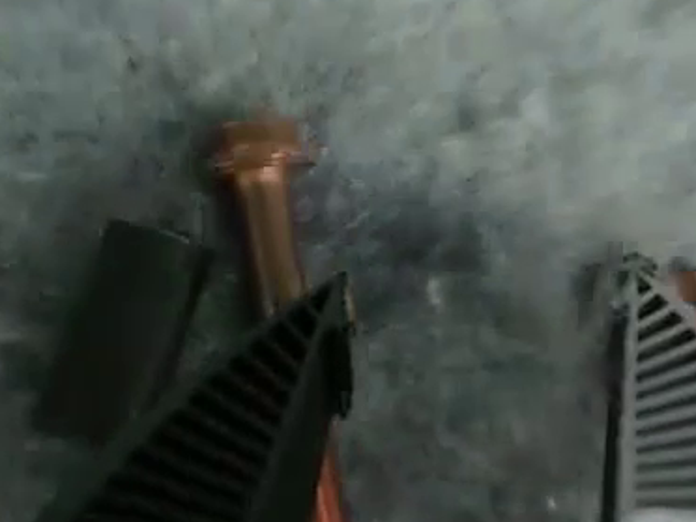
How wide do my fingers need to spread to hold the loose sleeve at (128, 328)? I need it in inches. 0.7 inches wide.
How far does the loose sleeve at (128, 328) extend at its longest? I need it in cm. I'd guess 3.3 centimetres.
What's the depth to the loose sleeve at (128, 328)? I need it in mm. Maybe 128 millimetres.
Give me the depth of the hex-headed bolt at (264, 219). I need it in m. The hex-headed bolt at (264, 219) sits about 0.139 metres away.
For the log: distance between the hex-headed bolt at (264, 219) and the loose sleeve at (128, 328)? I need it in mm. It's about 27 millimetres.
